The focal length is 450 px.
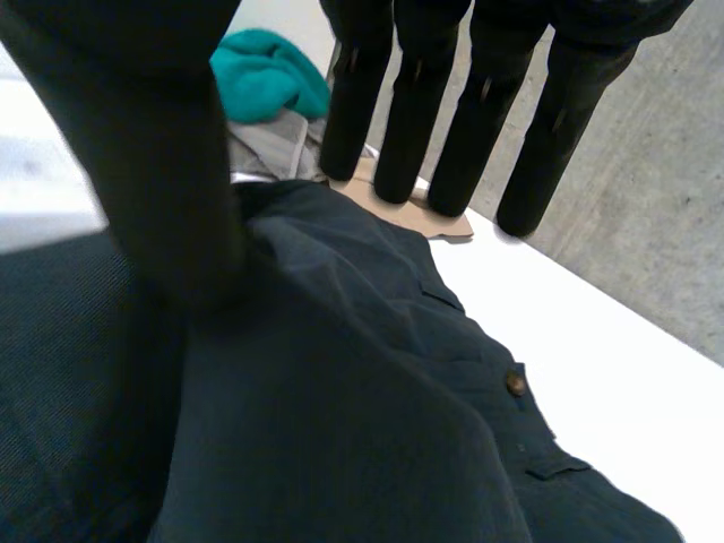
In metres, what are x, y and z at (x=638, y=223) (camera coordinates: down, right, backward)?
(-0.058, 0.366, -0.577)

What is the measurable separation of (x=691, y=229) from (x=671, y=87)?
171mm

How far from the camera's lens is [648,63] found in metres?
0.536

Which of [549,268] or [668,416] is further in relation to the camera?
[549,268]

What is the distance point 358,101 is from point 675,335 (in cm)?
61.0

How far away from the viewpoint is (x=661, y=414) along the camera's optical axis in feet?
1.395

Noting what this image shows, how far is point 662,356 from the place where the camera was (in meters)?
0.508

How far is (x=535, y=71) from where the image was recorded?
61.6 centimetres

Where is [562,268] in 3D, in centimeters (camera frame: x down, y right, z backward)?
(0.1, 28.4, -61.5)

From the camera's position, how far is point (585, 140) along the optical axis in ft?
1.972

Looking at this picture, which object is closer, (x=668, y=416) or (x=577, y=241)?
(x=668, y=416)

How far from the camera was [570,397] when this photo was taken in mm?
407

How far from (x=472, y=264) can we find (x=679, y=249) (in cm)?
26.1

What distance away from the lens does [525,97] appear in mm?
633

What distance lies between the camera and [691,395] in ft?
1.524

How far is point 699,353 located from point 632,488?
1.015 feet

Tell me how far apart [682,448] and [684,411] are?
60mm

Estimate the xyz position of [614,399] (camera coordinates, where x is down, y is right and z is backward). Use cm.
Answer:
(12.6, 24.6, -42.3)

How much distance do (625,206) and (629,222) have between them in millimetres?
22

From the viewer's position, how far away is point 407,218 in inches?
22.11
